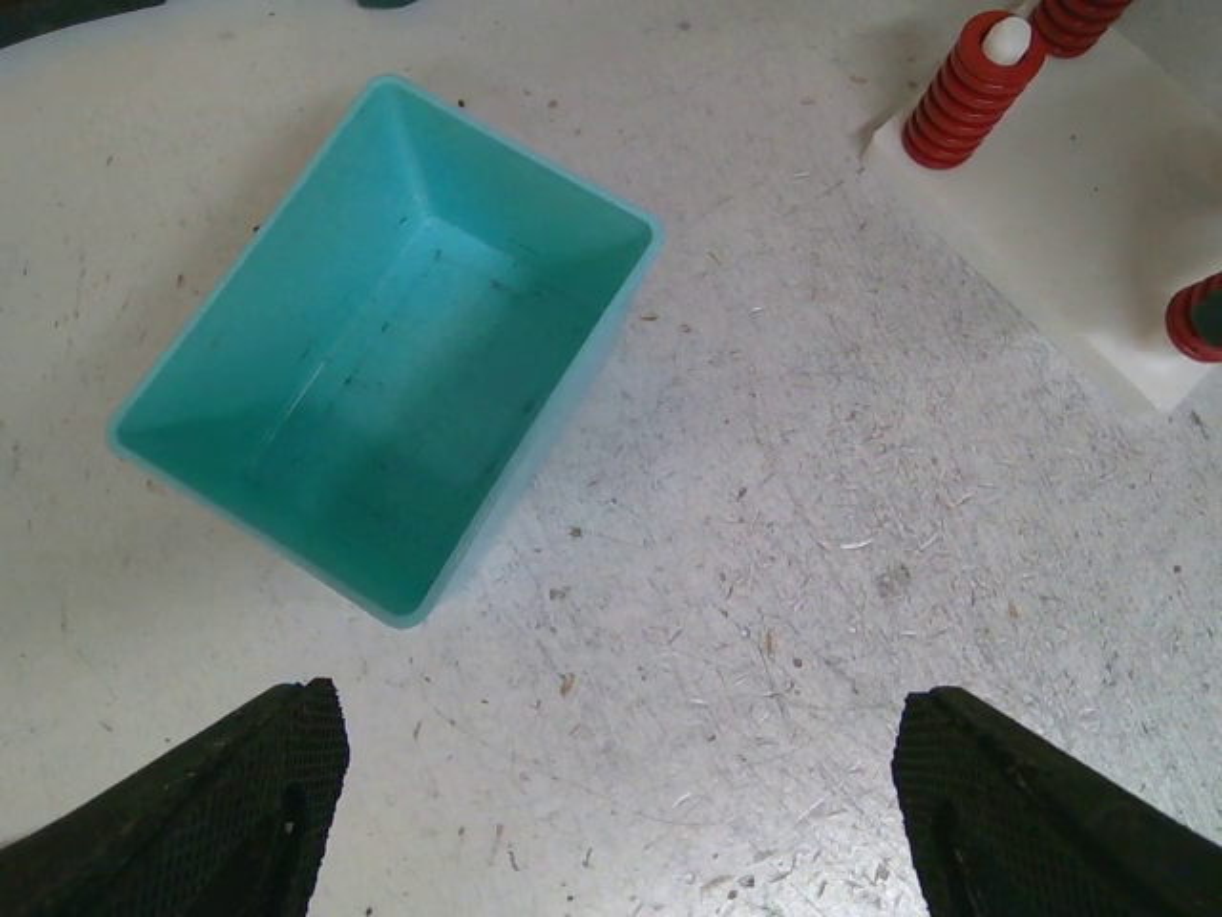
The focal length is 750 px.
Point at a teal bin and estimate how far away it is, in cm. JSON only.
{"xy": [371, 386], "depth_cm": 28.5}
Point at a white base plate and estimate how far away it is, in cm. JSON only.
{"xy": [1083, 209], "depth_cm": 30.2}
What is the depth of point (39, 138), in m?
0.30
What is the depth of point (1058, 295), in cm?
29.7
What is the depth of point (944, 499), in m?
0.29
